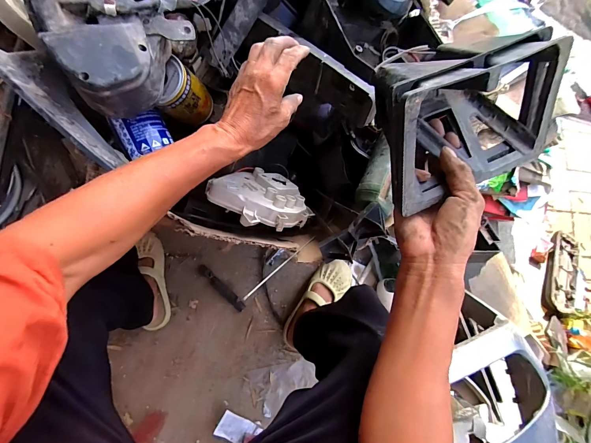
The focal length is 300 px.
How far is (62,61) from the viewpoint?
28.6 cm

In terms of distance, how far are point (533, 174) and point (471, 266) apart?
1.169 ft

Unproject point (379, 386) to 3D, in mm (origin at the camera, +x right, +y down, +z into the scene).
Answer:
(79, 156, 285)

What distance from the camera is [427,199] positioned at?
0.28m

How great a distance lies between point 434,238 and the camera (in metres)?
0.27

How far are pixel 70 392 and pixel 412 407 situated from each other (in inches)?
15.04

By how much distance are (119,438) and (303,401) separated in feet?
0.76

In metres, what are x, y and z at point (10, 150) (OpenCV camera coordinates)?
(-0.703, -0.175, 0.745)

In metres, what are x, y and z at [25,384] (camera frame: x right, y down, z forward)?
(-0.165, 0.100, 0.185)

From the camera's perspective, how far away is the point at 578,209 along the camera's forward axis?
133.6 cm

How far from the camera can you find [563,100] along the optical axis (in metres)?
0.67

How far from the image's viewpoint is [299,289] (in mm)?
805

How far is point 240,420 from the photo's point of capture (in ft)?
2.38

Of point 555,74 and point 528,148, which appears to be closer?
point 555,74

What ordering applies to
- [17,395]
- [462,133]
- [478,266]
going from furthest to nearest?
[478,266]
[462,133]
[17,395]

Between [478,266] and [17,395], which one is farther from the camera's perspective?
[478,266]

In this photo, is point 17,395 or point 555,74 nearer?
point 17,395

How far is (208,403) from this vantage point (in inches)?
29.03

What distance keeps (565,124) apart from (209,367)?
1.88 metres

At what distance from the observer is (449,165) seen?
10.98 inches

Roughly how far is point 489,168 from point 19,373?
1.306ft

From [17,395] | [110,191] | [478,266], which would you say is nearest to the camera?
[17,395]

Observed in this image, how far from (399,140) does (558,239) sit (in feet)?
4.50
